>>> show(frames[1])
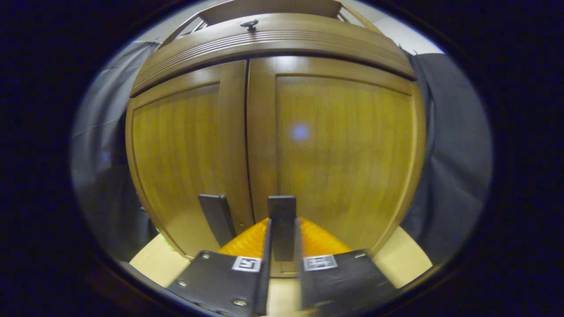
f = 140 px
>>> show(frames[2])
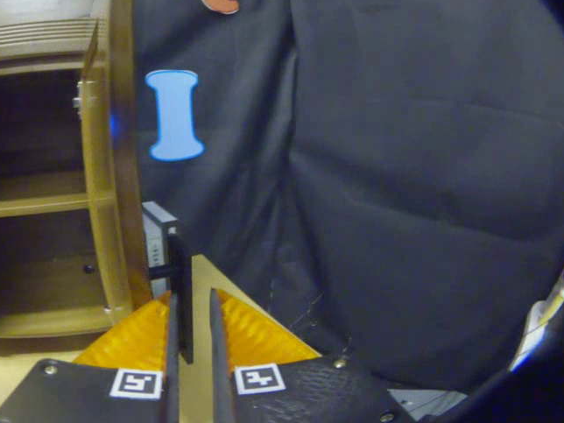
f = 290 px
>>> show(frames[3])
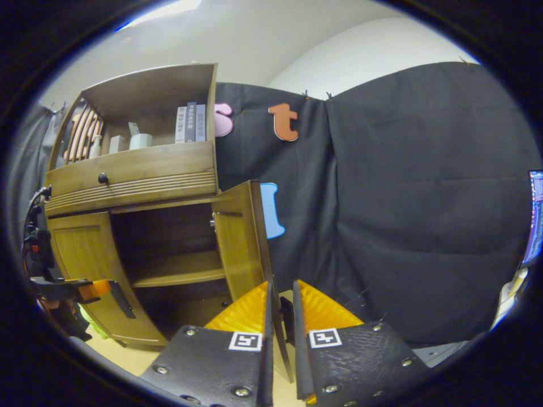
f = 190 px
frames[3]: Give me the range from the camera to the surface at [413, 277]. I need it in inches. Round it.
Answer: Close to 22 inches.
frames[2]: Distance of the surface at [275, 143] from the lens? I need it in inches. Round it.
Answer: Estimated at 39 inches.
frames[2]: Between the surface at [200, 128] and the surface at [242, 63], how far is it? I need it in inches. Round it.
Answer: About 12 inches.
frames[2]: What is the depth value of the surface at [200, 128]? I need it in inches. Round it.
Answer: 32 inches.
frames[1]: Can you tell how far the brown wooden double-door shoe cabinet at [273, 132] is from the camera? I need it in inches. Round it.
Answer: The brown wooden double-door shoe cabinet at [273, 132] sits about 6 inches away.
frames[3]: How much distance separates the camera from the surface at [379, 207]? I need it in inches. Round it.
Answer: Approximately 30 inches.
